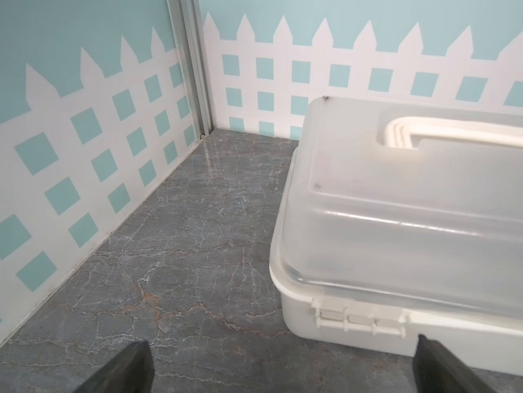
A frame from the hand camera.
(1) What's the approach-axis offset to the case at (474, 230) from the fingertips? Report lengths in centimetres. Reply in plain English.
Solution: The case at (474, 230) lies ahead of the gripper tips, along the gripper axis, by 4.8 cm.
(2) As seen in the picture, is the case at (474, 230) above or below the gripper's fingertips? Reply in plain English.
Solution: In the picture, the case at (474, 230) is above the gripper's fingertips.
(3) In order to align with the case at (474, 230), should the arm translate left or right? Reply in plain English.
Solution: For alignment with the case at (474, 230), the direction of travel is right.
